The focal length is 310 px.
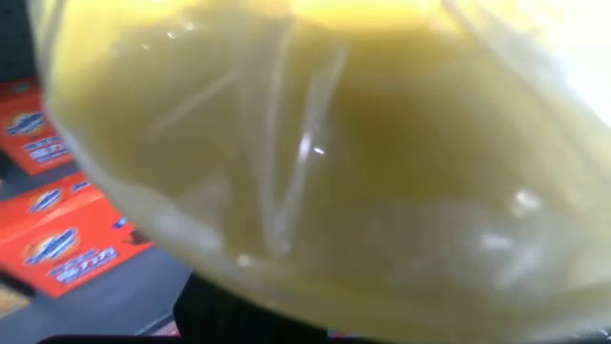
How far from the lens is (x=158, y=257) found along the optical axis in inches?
12.65
